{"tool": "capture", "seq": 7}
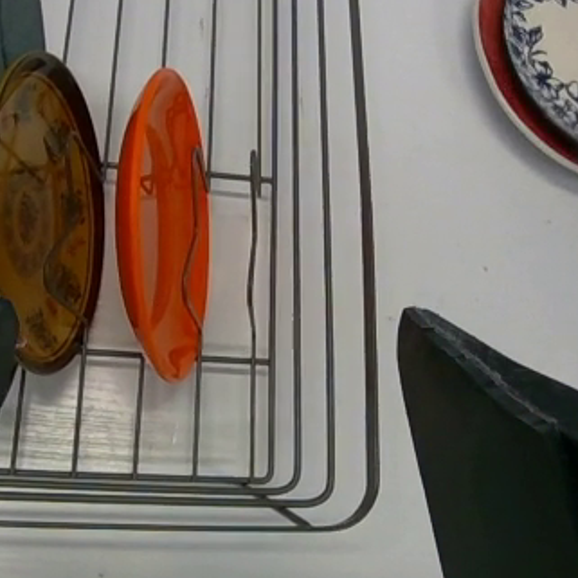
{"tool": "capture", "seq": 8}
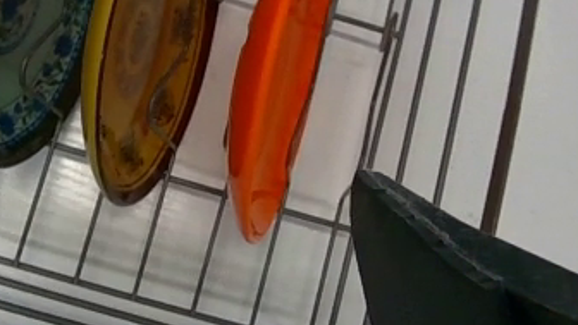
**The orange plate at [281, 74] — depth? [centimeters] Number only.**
25.7

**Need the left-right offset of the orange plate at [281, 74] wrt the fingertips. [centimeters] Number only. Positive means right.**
3.9

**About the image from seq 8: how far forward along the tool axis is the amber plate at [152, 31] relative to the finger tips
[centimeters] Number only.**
14.2

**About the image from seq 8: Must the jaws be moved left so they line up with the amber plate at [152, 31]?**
yes

